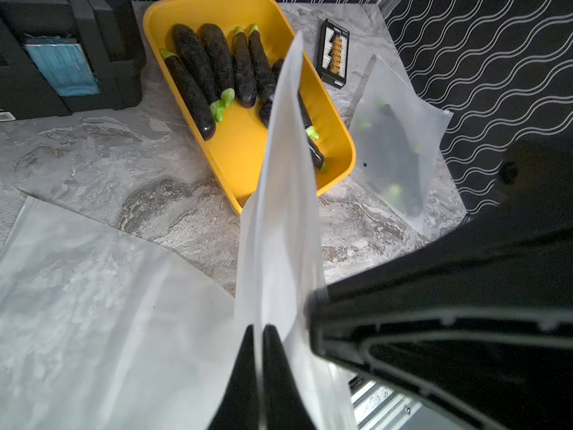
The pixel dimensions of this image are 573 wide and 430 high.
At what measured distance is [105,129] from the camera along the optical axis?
325 millimetres

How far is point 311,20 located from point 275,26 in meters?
0.168

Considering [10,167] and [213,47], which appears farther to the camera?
[213,47]

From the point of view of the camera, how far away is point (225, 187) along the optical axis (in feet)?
1.048

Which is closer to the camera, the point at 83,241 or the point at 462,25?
the point at 83,241

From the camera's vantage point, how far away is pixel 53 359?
266mm

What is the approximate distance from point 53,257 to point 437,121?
32.51 inches

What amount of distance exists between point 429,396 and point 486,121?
0.714m

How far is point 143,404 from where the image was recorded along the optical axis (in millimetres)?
297

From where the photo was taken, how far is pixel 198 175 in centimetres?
37.4

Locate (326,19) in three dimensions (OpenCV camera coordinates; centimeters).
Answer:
(8.8, -41.8, 53.9)

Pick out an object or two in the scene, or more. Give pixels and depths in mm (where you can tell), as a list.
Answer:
- frosted zip-top bag (278, 223)
- yellow tray (244, 146): 414 mm

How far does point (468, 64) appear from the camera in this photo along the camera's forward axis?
59.4 cm

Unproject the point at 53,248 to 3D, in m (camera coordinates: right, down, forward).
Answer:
(-0.297, 0.041, 0.280)

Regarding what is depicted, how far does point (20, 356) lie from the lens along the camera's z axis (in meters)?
0.253

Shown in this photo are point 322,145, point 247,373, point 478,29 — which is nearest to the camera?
point 247,373

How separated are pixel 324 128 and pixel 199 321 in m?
0.370

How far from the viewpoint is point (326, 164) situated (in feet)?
1.550
